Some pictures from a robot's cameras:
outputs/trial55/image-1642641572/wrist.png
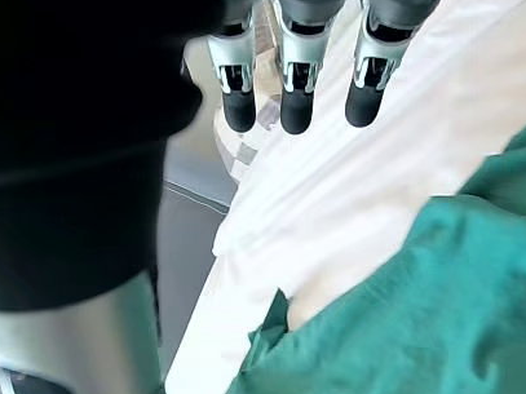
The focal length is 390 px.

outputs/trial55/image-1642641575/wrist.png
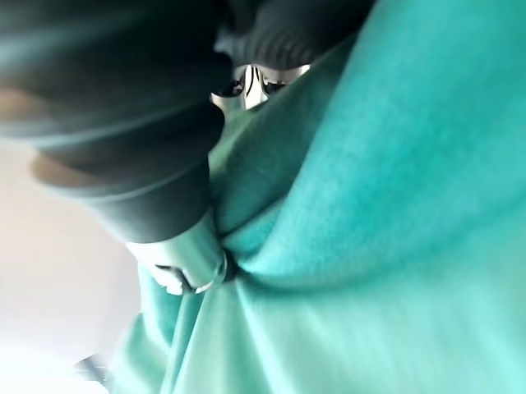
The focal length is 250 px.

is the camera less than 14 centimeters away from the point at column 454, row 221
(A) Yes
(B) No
A
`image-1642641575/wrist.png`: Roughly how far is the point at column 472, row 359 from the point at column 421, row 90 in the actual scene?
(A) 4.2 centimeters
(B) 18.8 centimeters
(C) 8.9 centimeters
C
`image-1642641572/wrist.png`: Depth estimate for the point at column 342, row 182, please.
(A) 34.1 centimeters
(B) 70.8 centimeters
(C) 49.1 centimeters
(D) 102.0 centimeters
C
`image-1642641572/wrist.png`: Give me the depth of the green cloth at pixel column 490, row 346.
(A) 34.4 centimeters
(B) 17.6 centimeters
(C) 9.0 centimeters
B
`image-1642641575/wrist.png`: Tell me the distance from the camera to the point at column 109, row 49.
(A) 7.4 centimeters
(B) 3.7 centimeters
A
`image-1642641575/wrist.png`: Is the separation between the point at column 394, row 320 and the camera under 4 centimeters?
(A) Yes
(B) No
B
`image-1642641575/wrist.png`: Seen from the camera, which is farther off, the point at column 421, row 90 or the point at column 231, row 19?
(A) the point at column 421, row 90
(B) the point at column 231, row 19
A
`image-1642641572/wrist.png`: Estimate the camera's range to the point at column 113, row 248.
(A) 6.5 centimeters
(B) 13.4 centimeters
A
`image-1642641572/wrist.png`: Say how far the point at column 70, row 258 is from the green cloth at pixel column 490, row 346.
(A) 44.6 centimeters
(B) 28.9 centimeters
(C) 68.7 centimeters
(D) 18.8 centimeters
D
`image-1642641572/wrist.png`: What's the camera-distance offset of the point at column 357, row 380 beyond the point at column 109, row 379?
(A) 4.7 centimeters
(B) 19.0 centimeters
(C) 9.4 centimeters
B
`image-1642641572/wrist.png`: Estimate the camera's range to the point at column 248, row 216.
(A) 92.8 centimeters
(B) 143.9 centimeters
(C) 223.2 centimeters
A
